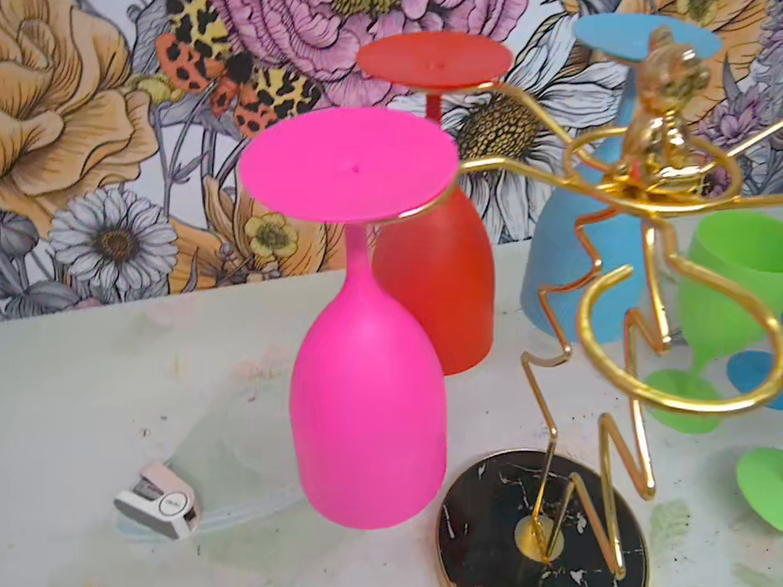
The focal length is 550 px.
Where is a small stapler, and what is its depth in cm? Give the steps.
Pixel: (157, 504)
Edges: (136, 483), (196, 529)
Span in pixels = √((196 − 136)² + (529 − 483)²) = 76 px
Actual span ≈ 6.0 cm
Depth = focal length × actual span / span in pixels = 550 × 6.0 / 76 = 43.4 cm
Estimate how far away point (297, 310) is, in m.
0.626
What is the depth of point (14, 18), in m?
0.474
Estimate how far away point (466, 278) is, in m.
0.316
